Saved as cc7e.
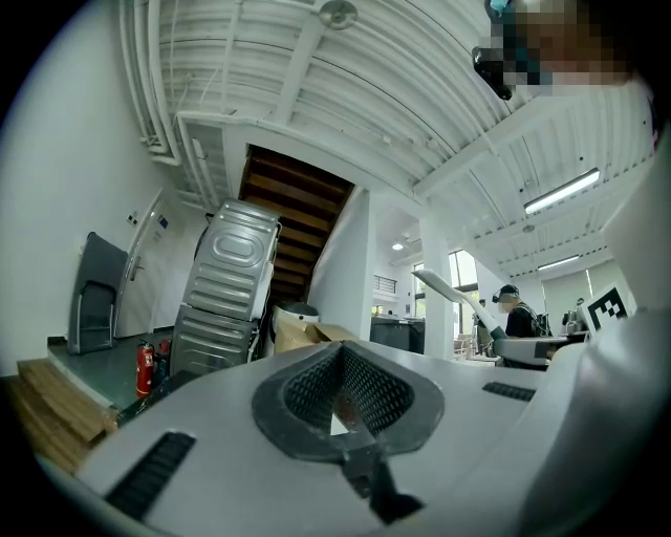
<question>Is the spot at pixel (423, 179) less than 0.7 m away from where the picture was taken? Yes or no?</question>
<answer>No</answer>
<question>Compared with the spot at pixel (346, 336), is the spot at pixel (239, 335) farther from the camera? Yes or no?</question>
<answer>No</answer>
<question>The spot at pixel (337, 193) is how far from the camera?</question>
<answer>1.82 m</answer>
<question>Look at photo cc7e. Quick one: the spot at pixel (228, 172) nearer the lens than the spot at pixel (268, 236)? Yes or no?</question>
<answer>No</answer>
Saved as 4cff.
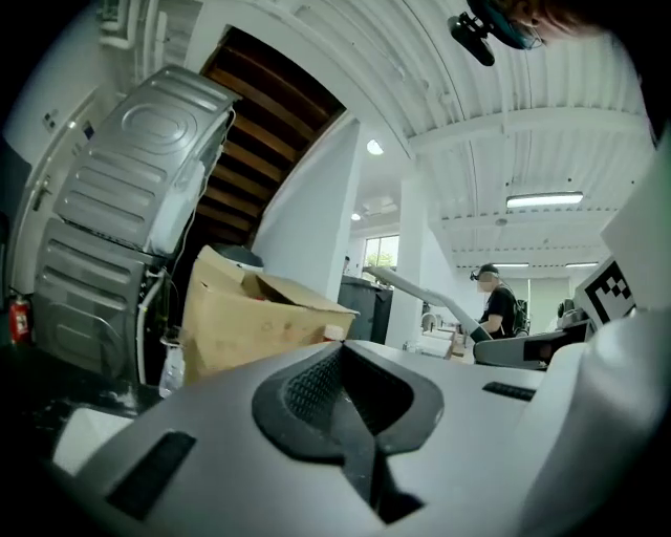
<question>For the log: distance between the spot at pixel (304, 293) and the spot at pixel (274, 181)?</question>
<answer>1.46 m</answer>
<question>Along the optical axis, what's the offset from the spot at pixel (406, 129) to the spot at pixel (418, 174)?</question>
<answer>0.26 m</answer>
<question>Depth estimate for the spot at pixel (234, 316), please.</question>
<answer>0.33 m</answer>
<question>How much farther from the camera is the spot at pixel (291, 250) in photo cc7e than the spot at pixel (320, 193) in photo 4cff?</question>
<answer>1.10 m</answer>
